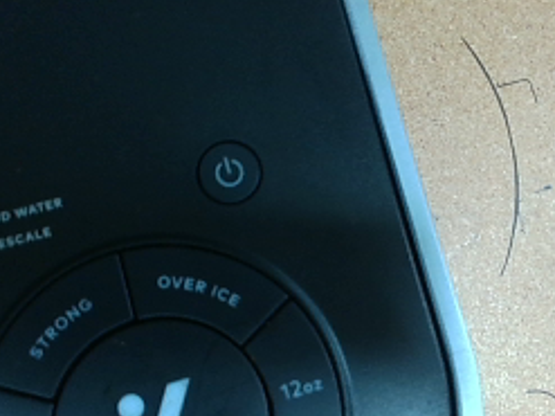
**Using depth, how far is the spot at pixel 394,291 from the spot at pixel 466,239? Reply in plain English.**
33.2 centimetres

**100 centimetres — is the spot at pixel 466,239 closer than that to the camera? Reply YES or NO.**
YES

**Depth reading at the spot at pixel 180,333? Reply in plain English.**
12.7 centimetres or so.

